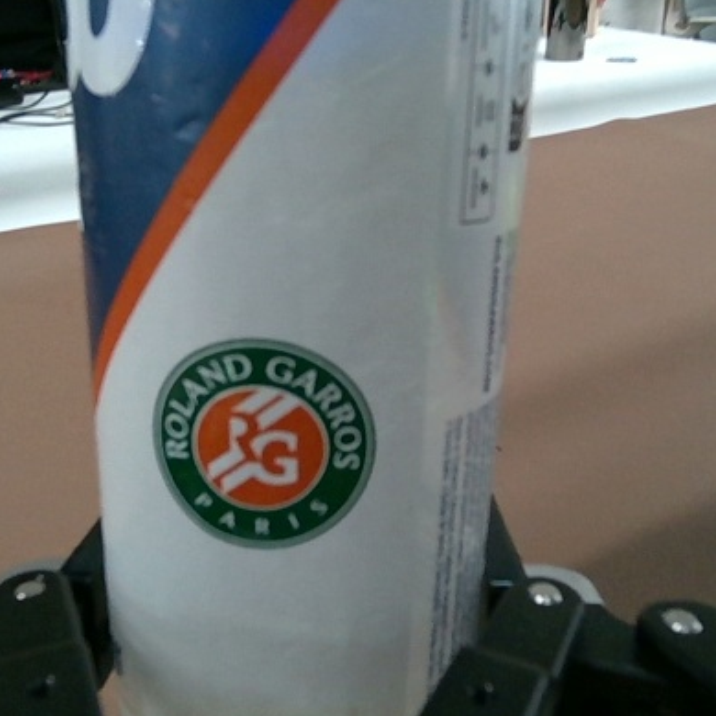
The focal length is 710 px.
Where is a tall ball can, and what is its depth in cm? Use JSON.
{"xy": [305, 32], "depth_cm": 7.7}
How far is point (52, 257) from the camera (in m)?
0.487
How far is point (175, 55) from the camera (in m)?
0.079
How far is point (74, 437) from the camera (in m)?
0.315
